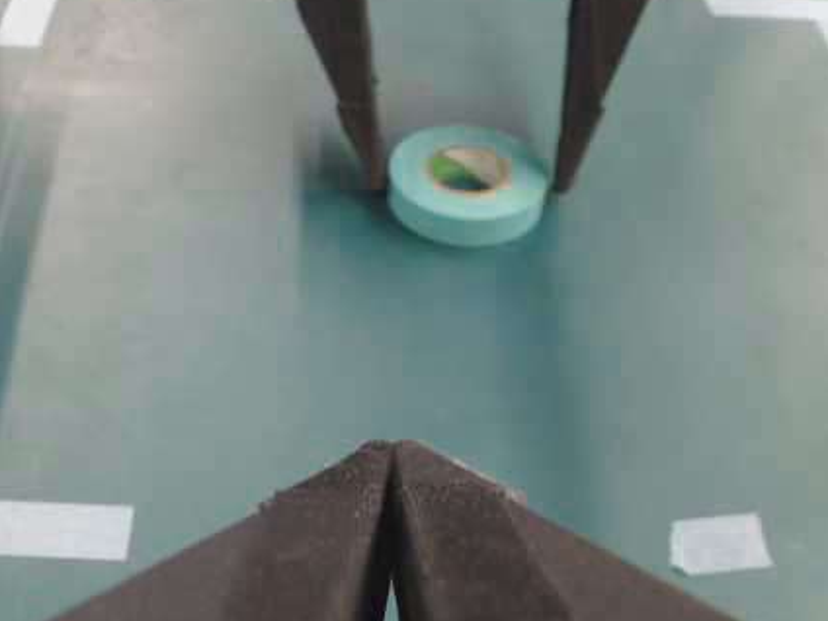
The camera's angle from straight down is 49°.
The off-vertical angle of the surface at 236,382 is 90°.
